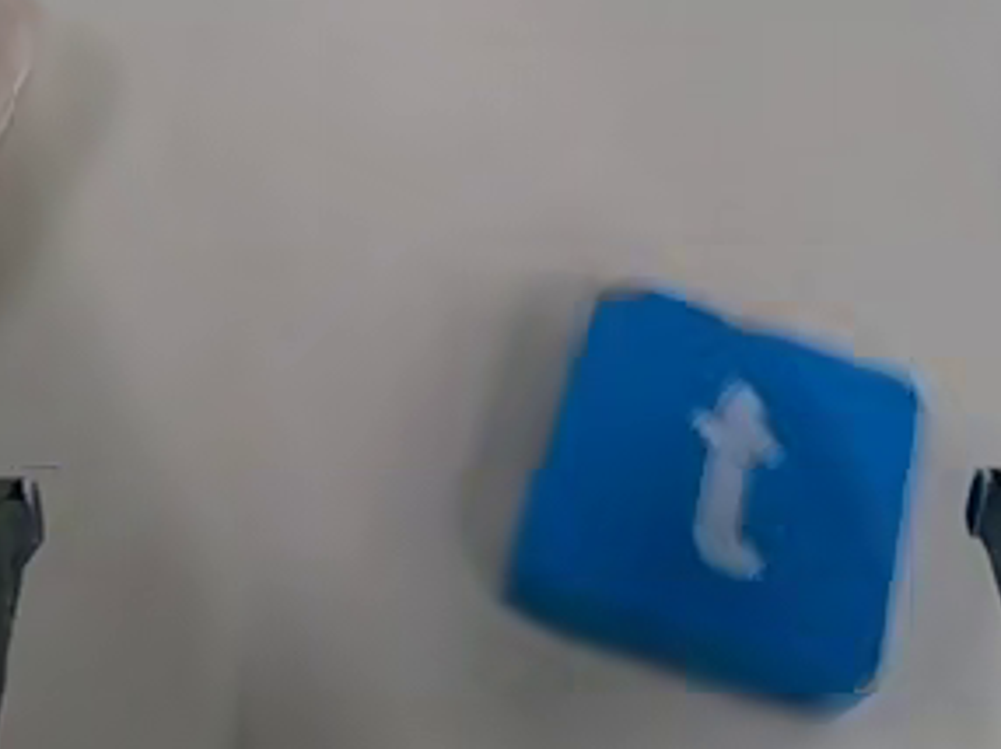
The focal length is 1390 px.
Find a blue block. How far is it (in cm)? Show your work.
Pixel: (715, 516)
Endpoints: (550, 441), (899, 558)
Size in the image = √((899 - 550)² + (558 - 441)²) = 368 px
True size ≈ 3.4 cm
Depth = focal length · true size / size in the image = 1390 · 3.4 / 368 = 12.8 cm
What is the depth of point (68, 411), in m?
0.140
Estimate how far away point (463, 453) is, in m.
0.143
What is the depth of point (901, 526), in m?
0.131
